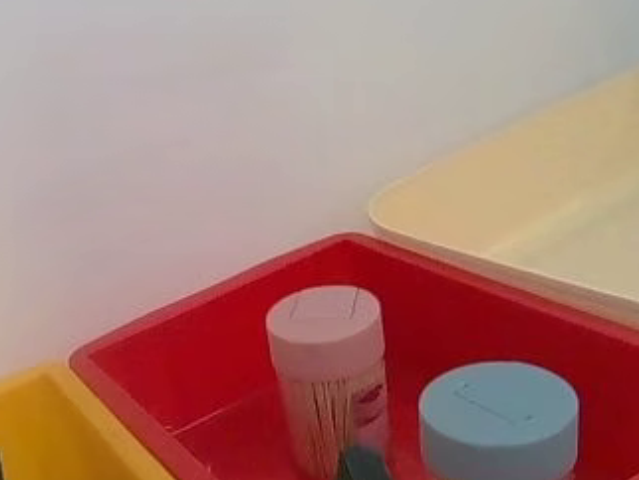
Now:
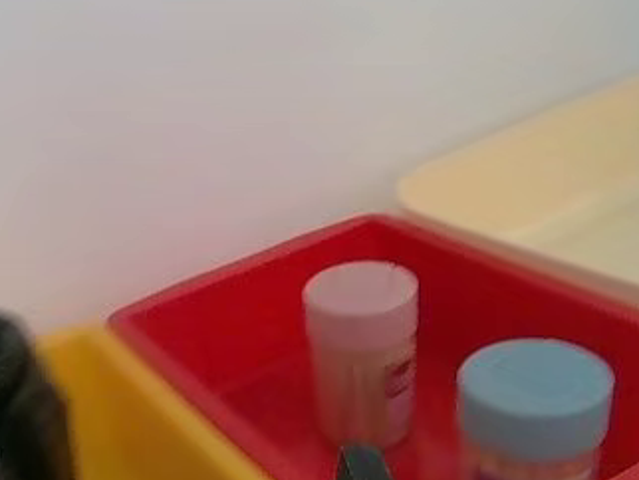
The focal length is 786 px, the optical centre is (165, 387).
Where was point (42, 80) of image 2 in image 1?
out of view
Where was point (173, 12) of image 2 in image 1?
[125, 41]
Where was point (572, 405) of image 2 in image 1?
[539, 430]
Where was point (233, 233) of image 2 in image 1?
[201, 261]
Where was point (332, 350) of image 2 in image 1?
[293, 379]
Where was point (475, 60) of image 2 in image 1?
[441, 75]
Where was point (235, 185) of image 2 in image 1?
[200, 212]
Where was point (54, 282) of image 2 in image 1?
[16, 320]
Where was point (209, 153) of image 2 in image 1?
[171, 181]
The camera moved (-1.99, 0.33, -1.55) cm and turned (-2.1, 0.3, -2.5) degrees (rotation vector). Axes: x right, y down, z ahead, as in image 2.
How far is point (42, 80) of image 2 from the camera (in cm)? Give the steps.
In image 1: out of view, so can't triangulate
Depth by eye: about 40.9 cm
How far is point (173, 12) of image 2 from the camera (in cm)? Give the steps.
In image 1: (125, 41)
Lens distortion: small
Without the rotation = (125, 41) rotated by (2.1, -0.3, 2.5) degrees = (136, 4)
Parallax in x = 136 - 173 = -37 px
Pixels from centre = 136 - 165 = -29 px
Depth = (focal length * move right - pixels from centre * move ahead) / parallax = (786 * (-1.99) - (-29) * (-1.55)) / (-37) = (-1564.14 - 44.95) / (-37) = -1609.09 / (-37) = 43.5 cm
